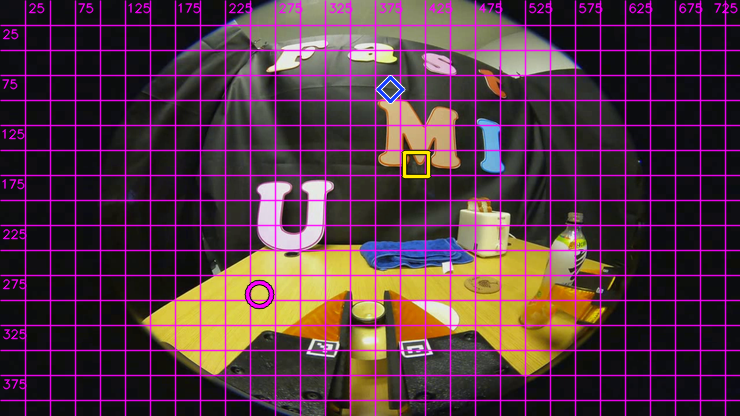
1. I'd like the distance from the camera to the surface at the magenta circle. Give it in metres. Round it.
0.29 m
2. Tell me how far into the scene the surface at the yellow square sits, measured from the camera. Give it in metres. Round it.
0.67 m
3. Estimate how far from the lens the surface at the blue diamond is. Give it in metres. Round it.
0.61 m
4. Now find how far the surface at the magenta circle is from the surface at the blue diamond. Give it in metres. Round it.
0.90 m
